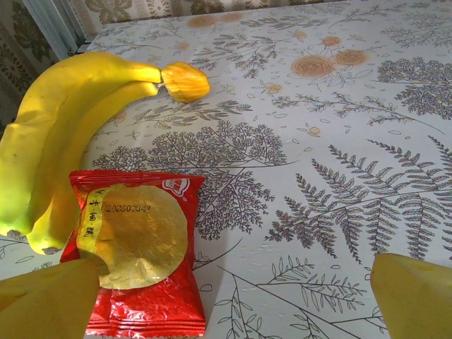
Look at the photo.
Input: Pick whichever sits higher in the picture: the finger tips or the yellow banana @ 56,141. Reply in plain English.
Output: The yellow banana @ 56,141 is higher in the picture.
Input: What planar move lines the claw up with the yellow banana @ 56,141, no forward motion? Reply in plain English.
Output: The offset is 11 centimeters to the left and 1 centimeter up.
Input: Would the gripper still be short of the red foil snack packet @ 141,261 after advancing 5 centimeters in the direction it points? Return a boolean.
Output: False
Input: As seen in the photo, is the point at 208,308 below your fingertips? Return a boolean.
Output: True.
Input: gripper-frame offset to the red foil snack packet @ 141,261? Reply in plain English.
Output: In the gripper's frame, the offset from the fingertips to the red foil snack packet @ 141,261 is 4 centimeters to the left, 3 centimeters down and 3 centimeters forward.
